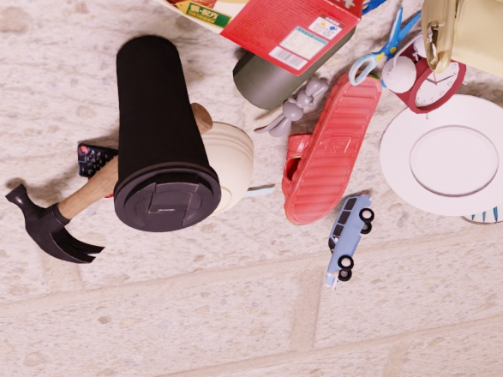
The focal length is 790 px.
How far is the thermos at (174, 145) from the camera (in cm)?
83.5
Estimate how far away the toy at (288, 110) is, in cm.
101.0
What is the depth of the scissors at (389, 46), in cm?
95.5
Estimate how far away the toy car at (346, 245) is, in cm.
118.9
